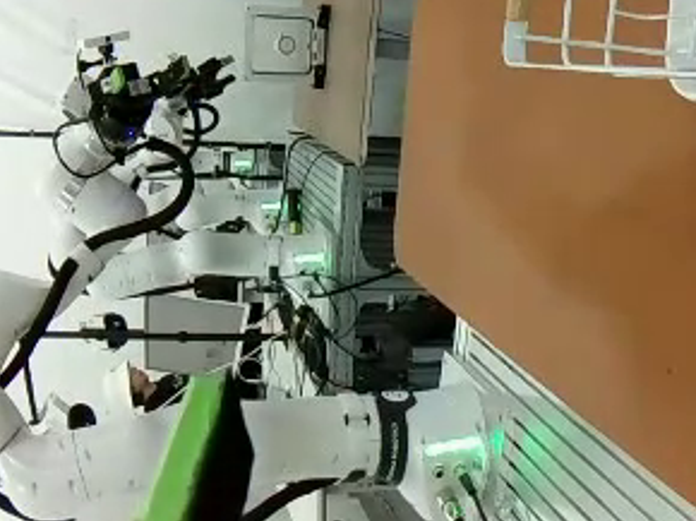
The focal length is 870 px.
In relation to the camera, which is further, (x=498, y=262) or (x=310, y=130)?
(x=310, y=130)

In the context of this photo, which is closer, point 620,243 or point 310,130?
point 620,243

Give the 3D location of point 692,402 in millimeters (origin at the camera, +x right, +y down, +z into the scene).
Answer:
(234, 102, 562)

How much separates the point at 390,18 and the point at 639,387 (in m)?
1.76

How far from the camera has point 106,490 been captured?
1.04 m

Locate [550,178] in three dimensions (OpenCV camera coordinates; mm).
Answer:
(192, -77, 807)

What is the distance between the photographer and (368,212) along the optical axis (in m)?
2.27

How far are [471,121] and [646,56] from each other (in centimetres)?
38.8

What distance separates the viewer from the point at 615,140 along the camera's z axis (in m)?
0.69

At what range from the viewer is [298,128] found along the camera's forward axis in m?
2.95

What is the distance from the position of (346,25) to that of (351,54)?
14.0 cm

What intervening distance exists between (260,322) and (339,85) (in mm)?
1154

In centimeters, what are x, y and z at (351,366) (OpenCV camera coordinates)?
(0.6, 27.8, 228.1)

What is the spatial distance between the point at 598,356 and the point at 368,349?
1.65 meters

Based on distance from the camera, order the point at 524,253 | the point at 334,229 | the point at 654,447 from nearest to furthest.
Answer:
the point at 654,447
the point at 524,253
the point at 334,229

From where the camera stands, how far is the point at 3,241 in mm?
4585

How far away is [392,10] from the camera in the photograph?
7.290ft

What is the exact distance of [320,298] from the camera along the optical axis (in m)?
2.23

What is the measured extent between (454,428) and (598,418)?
0.45 metres

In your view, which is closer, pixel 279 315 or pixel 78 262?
pixel 78 262

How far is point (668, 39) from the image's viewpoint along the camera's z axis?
0.60m

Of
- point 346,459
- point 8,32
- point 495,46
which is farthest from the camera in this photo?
point 8,32

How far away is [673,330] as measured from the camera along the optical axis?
1.936ft
